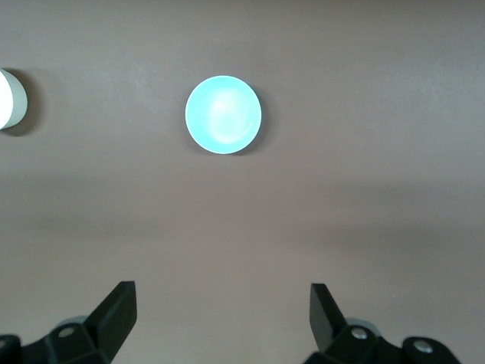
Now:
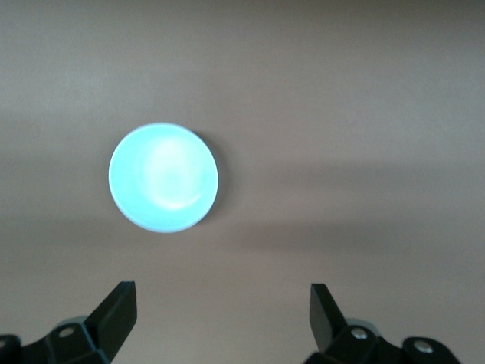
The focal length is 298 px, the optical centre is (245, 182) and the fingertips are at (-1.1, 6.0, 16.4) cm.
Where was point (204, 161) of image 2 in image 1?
[252, 106]
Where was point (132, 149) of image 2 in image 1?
[201, 95]
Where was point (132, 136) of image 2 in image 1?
[203, 84]
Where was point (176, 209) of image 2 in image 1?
[228, 142]
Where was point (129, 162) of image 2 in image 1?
[199, 105]
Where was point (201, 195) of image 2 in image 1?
[246, 132]
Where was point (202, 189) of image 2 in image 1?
[247, 127]
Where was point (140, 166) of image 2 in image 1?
[206, 109]
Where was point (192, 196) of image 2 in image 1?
[240, 133]
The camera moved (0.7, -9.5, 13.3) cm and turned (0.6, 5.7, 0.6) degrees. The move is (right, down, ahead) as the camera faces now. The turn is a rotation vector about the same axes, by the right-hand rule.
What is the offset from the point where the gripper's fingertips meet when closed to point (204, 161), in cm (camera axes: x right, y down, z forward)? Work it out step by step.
Same point in image 1: (252, 106)
Lens distortion: small
Without the rotation = (252, 106) rotated by (-0.6, -5.7, -0.6) degrees = (222, 109)
Shift in y = 109 - 161 = -52 px
Pixels from centre = 109 - 182 = -73 px
Depth = (focal length * move down - pixels from centre * move ahead) / shift = (298 * (-9.5) - (-73) * 13.3) / (-52) = (-2831 - (-970.9)) / (-52) = -1860.1 / (-52) = 35.8 cm
Right of the camera = (x - centre x) * depth / focal length = (204 - 245) * 35.8 / 298 = -4.9 cm
Down from the camera = (y - centre y) * depth / focal length = (161 - 182) * 35.8 / 298 = -2.5 cm
From the fingertips = (right, down, depth) - fingertips = (-4.9, -2.5, 35.8) - (-1.1, 6.0, 16.4) = (-3.8, -8.5, 19.4) cm
Between the fingers? no
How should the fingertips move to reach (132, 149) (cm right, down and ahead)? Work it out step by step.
Same point in image 1: (201, 95)
Lens distortion: small
Without the rotation = (201, 95) rotated by (-0.6, -5.7, -0.6) degrees = (169, 97)
Shift in y = 97 - 149 = -52 px
Pixels from centre = 97 - 182 = -85 px
Depth = (focal length * move down - pixels from centre * move ahead) / shift = (298 * (-9.5) - (-85) * 13.3) / (-52) = (-2831 - (-1130.5)) / (-52) = -1700.5 / (-52) = 32.7 cm
Right of the camera = (x - centre x) * depth / focal length = (132 - 245) * 32.7 / 298 = -12.4 cm
Down from the camera = (y - centre y) * depth / focal length = (149 - 182) * 32.7 / 298 = -3.6 cm
From the fingertips = (right, down, depth) - fingertips = (-12.4, -3.6, 32.7) - (-1.1, 6.0, 16.4) = (-11.3, -9.6, 16.3) cm
Between the fingers? no
